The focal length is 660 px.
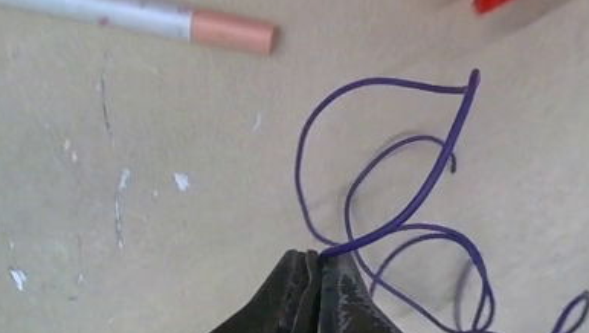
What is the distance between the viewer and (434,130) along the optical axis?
261mm

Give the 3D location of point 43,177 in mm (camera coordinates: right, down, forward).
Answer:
(-95, 4, 260)

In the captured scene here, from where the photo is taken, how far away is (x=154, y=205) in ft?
0.856

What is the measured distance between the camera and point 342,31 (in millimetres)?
260

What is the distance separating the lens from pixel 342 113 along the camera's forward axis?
0.855ft

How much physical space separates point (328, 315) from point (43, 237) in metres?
0.189

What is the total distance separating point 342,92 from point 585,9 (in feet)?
0.352

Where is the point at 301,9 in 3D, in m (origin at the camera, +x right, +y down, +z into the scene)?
(0.003, -0.062, 0.259)

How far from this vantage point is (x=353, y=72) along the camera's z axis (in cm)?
26.0

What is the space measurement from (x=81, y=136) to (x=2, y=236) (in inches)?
1.89

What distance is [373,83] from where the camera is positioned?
260mm

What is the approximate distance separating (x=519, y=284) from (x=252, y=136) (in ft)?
0.409

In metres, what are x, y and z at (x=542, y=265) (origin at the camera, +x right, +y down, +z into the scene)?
(0.103, 0.041, 0.264)

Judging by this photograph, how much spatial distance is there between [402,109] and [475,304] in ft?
0.280

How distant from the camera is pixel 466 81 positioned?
0.261 meters

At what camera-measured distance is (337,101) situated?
10.25 inches

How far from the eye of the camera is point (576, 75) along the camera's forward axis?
10.29 inches

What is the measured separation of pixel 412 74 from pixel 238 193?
0.275 ft
